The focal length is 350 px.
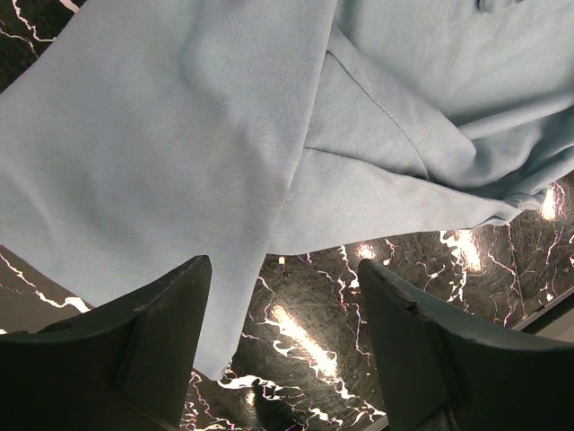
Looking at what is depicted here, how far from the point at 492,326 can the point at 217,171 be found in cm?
13.7

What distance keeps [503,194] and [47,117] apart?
29.6cm

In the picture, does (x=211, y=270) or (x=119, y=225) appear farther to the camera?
(x=119, y=225)

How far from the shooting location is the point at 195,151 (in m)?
0.174

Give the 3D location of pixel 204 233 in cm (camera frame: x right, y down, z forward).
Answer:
(-4.7, 0.8, 19.4)

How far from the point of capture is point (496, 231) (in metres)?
0.309

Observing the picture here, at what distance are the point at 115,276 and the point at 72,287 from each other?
0.026 metres

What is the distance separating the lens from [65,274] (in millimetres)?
200

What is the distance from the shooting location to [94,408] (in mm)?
65

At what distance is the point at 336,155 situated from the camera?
0.617ft

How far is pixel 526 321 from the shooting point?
1.293 ft

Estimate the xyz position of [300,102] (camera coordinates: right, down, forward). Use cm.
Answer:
(0.6, -5.4, 16.1)

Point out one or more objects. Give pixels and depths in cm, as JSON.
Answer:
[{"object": "cloth", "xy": [178, 144], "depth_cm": 17.3}]

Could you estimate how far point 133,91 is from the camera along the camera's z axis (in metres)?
0.164

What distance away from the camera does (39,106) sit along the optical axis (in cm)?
16.1

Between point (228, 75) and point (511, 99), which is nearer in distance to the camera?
point (228, 75)

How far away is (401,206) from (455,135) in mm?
52

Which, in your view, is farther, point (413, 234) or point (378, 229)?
point (413, 234)
